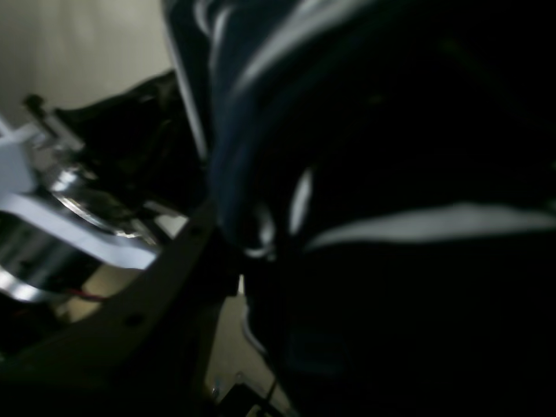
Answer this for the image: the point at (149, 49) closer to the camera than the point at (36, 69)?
Yes.

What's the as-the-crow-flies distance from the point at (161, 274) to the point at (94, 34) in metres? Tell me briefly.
~0.260 m

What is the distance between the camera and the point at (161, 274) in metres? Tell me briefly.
About 0.068 m from the camera.

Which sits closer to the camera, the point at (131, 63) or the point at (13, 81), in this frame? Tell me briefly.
Should be the point at (131, 63).

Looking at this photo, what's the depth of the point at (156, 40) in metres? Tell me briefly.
Its depth is about 0.210 m.

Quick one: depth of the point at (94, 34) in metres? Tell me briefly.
Looks like 0.243 m.

